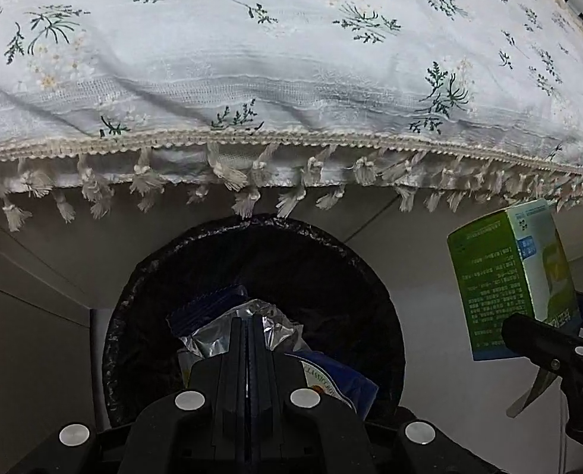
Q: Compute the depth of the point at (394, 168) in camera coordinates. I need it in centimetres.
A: 22 centimeters
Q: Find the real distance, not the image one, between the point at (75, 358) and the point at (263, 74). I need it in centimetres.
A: 69 centimeters
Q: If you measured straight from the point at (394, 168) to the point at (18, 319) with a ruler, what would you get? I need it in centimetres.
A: 47 centimeters
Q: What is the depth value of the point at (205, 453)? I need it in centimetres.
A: 6 centimeters
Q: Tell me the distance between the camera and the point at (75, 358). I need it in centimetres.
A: 60 centimeters
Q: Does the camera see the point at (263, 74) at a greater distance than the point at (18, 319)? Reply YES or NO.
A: NO
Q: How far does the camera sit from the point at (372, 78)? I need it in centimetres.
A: 15 centimeters
